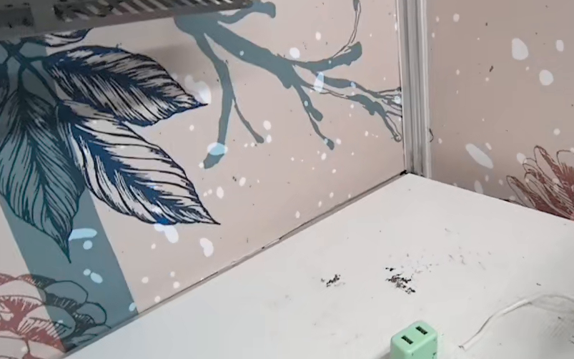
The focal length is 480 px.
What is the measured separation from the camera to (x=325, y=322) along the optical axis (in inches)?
22.57

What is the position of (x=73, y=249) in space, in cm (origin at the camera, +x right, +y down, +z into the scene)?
(-24.3, 8.1, 64.5)

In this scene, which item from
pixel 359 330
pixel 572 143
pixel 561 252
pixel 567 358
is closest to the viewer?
pixel 567 358

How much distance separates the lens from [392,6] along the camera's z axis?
34.12 inches

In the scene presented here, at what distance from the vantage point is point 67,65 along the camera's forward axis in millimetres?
612

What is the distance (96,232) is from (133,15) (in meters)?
0.286

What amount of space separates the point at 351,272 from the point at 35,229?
369mm

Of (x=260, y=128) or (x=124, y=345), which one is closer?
(x=124, y=345)

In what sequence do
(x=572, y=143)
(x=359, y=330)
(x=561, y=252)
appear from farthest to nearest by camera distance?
(x=572, y=143), (x=561, y=252), (x=359, y=330)

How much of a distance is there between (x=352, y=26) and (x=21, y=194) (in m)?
0.523

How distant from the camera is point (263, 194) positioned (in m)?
0.791

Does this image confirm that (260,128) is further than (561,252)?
Yes

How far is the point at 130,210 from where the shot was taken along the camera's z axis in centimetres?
67.7

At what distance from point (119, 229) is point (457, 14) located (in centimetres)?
60.5

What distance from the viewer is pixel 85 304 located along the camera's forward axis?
662 millimetres

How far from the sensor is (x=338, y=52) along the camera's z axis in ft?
2.706

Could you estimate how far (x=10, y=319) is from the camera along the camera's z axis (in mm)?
618

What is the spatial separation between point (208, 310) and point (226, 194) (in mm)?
175

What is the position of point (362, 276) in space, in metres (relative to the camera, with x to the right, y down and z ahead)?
(0.105, 0.123, 0.644)

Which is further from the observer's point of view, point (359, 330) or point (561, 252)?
point (561, 252)

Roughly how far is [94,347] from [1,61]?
0.303 metres

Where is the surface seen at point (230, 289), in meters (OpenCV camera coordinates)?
(-0.069, 0.139, 0.675)

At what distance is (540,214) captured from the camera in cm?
70.3
